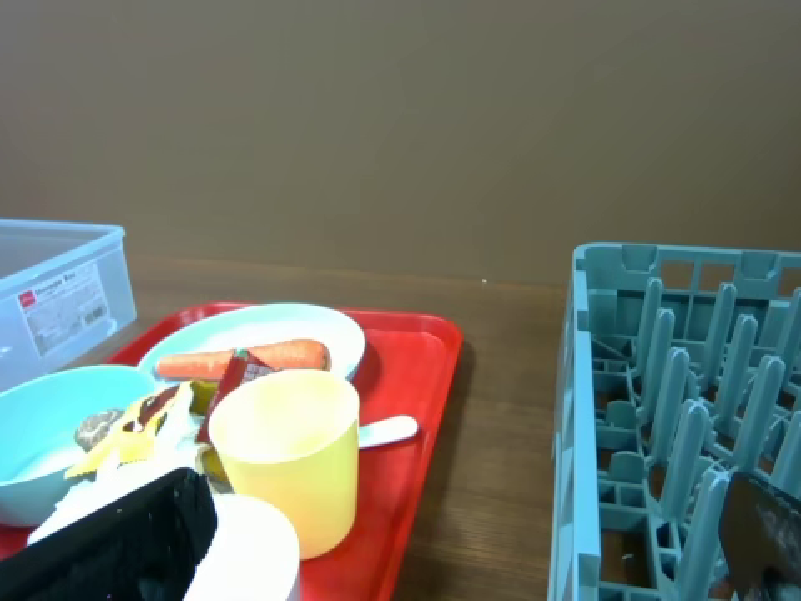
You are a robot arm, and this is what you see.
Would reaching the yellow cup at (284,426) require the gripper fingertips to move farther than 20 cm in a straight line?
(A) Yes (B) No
A
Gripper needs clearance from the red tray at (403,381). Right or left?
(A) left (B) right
B
